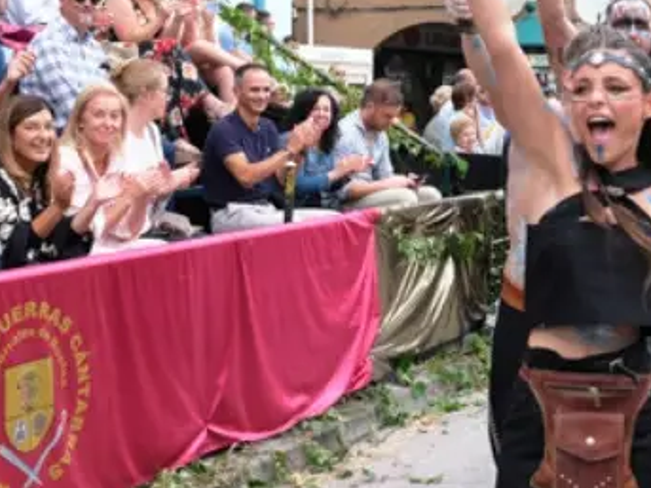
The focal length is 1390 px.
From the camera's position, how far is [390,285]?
29.8 feet

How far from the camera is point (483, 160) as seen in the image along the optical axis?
1218cm

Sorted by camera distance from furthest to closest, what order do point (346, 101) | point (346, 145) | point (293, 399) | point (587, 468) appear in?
1. point (346, 101)
2. point (346, 145)
3. point (293, 399)
4. point (587, 468)

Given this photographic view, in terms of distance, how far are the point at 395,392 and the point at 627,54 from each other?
5633 mm

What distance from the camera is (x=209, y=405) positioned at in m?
6.88

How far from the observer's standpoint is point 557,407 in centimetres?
306

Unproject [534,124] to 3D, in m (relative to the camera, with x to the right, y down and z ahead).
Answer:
(0.49, -0.28, 3.21)

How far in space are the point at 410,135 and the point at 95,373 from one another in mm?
6347

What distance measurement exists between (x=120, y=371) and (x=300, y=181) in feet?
11.6

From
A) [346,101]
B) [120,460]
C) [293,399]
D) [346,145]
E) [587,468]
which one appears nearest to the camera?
[587,468]

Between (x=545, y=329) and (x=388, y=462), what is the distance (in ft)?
14.0

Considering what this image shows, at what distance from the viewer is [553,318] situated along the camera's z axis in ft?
10.3

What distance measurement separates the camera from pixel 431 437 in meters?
7.92

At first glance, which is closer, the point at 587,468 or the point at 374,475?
the point at 587,468

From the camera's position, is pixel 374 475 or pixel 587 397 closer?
pixel 587 397

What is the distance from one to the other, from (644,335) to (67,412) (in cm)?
312

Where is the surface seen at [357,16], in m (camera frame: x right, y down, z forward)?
(0.78, -5.29, 32.69)

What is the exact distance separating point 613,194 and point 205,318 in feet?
12.9

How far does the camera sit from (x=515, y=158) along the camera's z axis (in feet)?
11.3

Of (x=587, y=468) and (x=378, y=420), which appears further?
(x=378, y=420)

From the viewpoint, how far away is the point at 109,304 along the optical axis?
6.05 meters

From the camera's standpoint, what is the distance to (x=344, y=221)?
8378 millimetres

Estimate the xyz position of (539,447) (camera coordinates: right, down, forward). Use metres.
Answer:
(0.49, 0.46, 3.13)
